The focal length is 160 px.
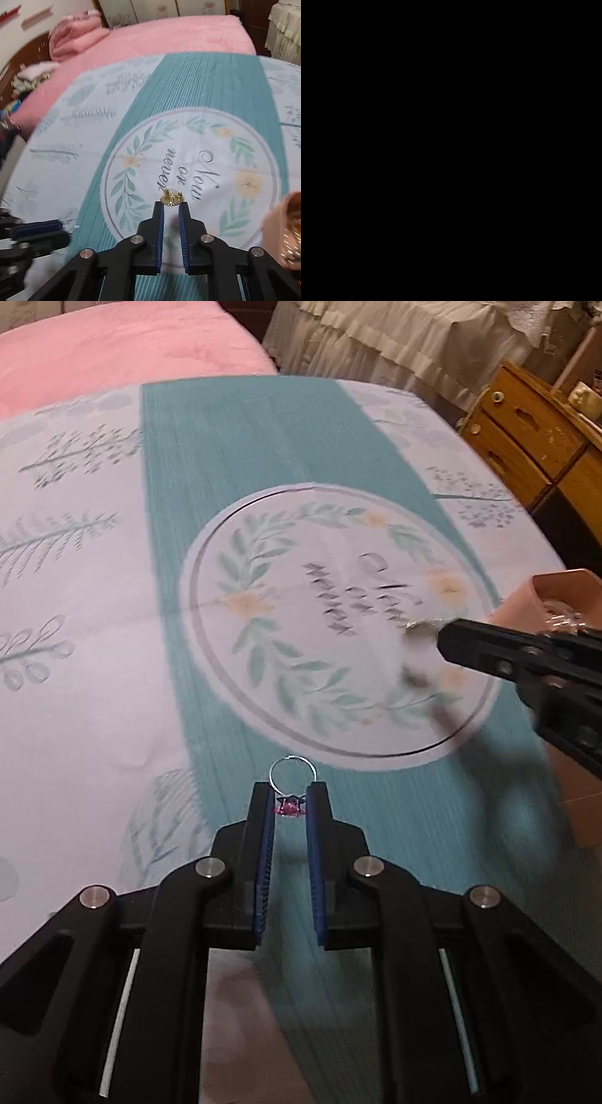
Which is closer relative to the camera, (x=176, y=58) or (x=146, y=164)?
(x=146, y=164)

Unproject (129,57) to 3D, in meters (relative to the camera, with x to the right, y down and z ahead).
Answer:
(-0.124, -0.499, 0.777)

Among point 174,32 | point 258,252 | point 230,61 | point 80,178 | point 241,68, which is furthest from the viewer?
point 174,32

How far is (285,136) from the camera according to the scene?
0.16 metres

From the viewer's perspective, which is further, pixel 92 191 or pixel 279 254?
pixel 92 191

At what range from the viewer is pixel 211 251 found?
64 millimetres

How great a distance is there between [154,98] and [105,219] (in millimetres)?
197

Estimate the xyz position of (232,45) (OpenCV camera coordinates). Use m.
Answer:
(0.380, -0.539, 0.612)

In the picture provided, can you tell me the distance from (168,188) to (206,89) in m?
0.18

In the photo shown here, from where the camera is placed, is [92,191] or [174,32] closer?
[92,191]

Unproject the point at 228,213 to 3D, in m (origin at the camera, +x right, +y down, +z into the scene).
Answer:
(0.073, 0.058, 0.133)

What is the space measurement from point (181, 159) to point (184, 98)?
0.11m

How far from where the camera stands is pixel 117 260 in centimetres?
6.0

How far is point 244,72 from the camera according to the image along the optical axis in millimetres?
255

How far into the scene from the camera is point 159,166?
186 millimetres

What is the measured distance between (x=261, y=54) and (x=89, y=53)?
203.4 cm

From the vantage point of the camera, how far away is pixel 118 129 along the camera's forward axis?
245 millimetres

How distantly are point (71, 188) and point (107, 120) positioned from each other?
0.407 ft

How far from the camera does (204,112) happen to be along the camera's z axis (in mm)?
216

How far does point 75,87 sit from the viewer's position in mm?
420

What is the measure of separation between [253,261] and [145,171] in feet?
0.49

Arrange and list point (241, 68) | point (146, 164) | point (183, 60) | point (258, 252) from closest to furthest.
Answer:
point (258, 252) → point (146, 164) → point (241, 68) → point (183, 60)

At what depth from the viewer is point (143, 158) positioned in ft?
0.65
